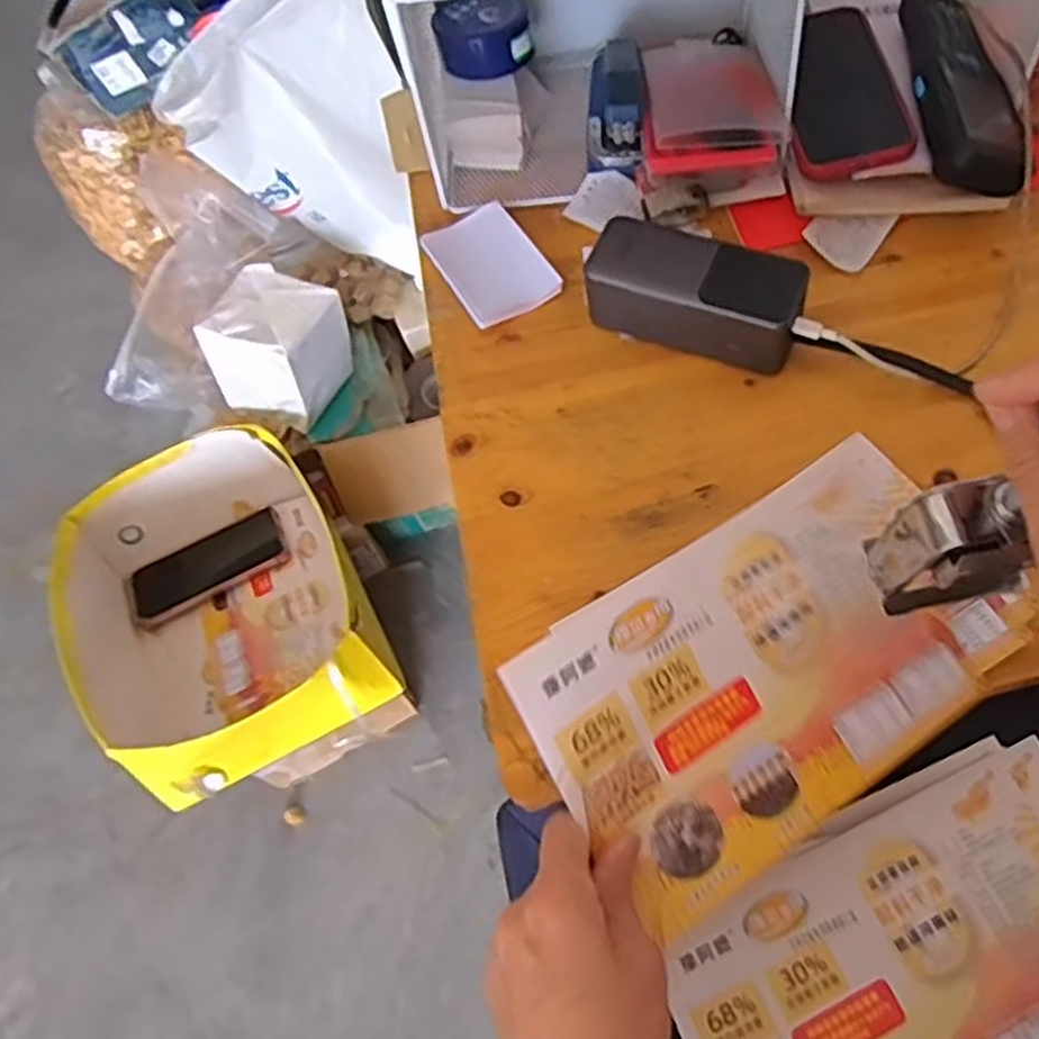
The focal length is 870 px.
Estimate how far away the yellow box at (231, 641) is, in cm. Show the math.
Endpoints: (130, 467), (290, 786)
Real size ≈ 33.6 cm
Size in pixels = √((290 - 130)² + (786 - 467)²) = 357 px
Depth = focal length × real size / size in pixels = 870 × 33.6 / 357 = 81.9 cm
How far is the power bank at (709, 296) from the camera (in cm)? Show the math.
Endpoints: (584, 262), (795, 322)
Real size ≈ 13.5 cm
Size in pixels = √((795 - 584)² + (322 - 262)²) = 219 px
Depth = focal length × real size / size in pixels = 870 × 13.5 / 219 = 53.6 cm
